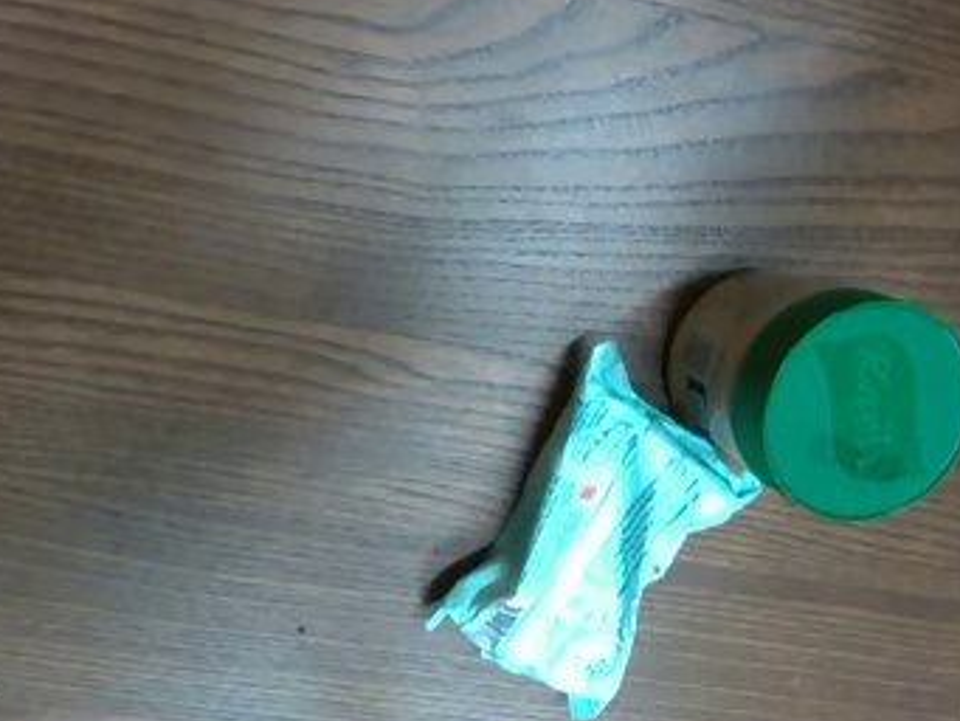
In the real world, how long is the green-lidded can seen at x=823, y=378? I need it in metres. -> Roughly 0.095 m.
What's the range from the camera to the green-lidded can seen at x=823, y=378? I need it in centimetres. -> Roughly 25.4 cm.
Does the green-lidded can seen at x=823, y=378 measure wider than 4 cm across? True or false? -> True.
